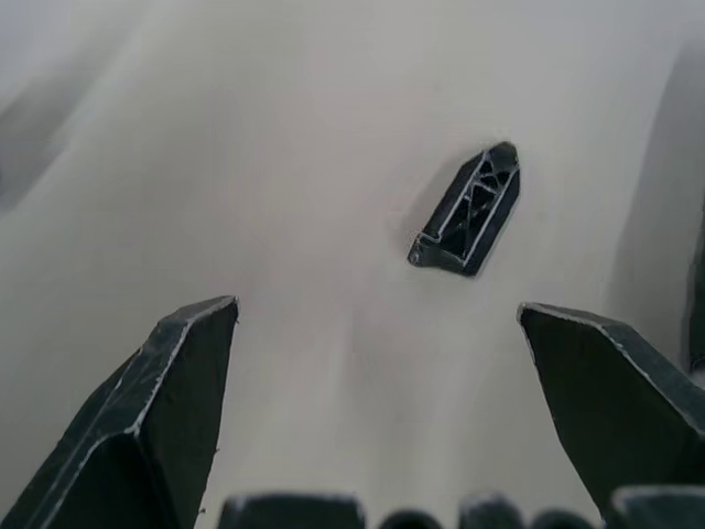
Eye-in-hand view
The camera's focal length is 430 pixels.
What distance separates the point at <683, 65> from the camera? Use cm.
Answer: roughly 21.5 cm
Which is the far one, the point at <571, 446> or the point at <419, 424>?
Answer: the point at <419, 424>
What's the camera's distance to the point at <654, 389>? Use cm.
Answer: roughly 6.2 cm
Tell me how far into the scene the point at <314, 305> sits, measured from the camera. Use cm.
Answer: roughly 18.0 cm
From the camera, how far is the point at <476, 266>? Use cm.
Answer: roughly 17.1 cm
